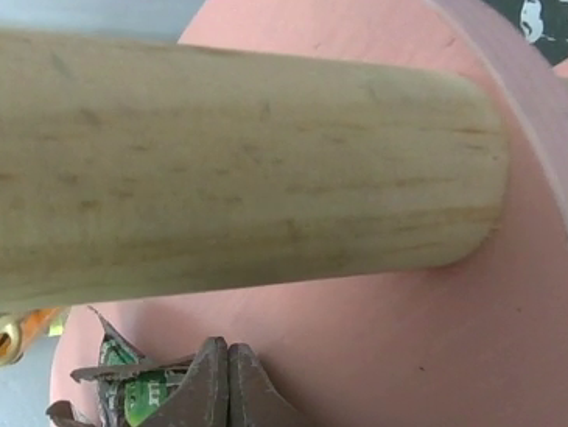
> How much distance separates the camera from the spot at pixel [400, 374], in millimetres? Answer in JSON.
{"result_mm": 102}
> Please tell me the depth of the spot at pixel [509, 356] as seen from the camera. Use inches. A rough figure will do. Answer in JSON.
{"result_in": 3}
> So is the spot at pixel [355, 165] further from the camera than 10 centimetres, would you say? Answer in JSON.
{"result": false}
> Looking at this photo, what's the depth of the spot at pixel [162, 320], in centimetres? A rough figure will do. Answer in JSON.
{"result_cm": 17}
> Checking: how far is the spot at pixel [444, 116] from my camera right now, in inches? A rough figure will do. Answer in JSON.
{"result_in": 3}
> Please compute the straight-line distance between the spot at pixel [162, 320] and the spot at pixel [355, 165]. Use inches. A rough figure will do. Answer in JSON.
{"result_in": 5}
